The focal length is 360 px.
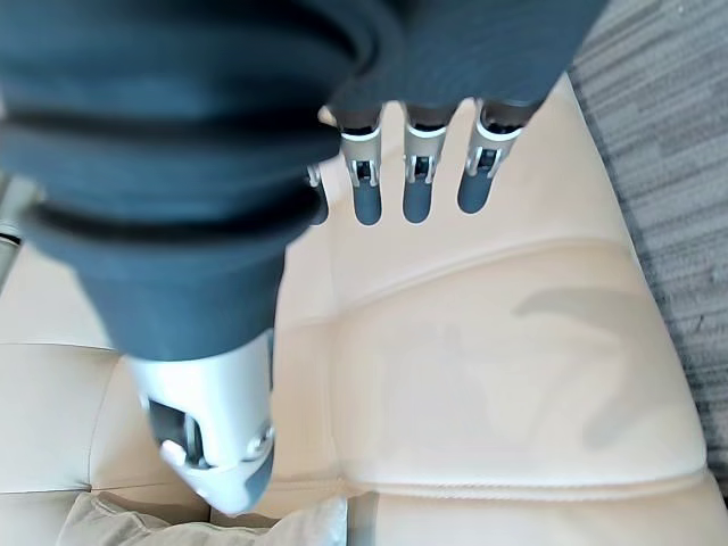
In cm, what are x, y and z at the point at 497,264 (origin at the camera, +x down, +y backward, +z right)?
(-2.4, -32.7, 13.7)

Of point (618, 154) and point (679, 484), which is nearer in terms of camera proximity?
point (679, 484)

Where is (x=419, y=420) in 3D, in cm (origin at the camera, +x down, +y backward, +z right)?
(11.8, -32.8, 6.6)

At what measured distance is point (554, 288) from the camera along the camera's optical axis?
0.987ft

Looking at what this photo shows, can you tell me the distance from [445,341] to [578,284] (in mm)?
118

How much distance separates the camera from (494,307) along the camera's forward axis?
1.037ft

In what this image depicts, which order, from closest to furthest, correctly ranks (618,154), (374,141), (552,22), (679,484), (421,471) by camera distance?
1. (552,22)
2. (374,141)
3. (679,484)
4. (421,471)
5. (618,154)

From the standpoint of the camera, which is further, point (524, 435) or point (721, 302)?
point (721, 302)

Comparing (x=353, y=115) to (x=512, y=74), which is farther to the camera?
(x=353, y=115)

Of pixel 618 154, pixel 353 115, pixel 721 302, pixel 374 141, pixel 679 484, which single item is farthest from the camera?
pixel 618 154

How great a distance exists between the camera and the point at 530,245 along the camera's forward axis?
1.050ft

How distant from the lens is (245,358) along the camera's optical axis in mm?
67

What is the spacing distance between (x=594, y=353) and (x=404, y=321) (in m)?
0.161

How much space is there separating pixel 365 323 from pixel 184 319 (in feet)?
1.160

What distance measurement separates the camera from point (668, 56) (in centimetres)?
61.5

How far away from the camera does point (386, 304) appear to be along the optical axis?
0.392m

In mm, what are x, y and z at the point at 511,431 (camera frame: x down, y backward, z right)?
(109, -280, 127)

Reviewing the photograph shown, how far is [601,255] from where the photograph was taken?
306mm

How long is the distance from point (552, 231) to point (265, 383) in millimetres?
321

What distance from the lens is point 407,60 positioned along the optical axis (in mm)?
67

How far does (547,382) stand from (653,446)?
75 millimetres

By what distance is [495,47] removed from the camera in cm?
6.6
